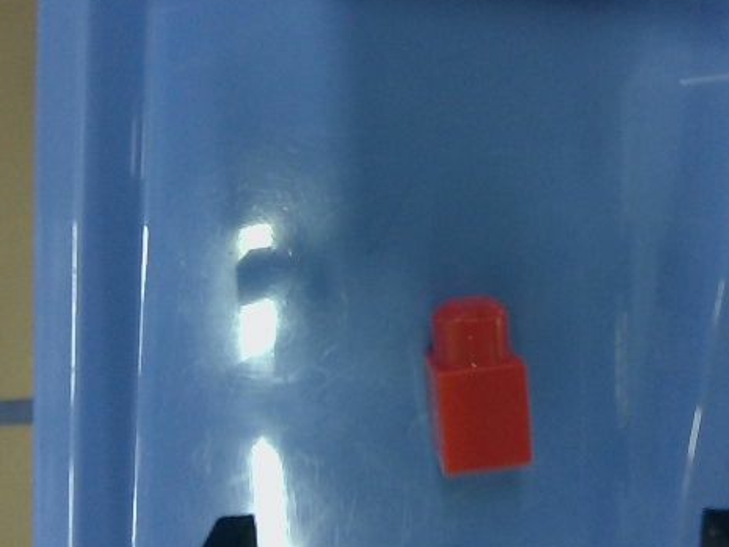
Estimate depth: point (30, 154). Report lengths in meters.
0.269

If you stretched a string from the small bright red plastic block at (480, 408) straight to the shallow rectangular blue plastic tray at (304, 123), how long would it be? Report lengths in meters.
0.122

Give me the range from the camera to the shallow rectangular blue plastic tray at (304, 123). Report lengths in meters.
0.271

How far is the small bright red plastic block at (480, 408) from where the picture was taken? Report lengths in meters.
0.254

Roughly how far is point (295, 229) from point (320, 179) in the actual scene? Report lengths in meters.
0.021

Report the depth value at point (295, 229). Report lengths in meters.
0.278

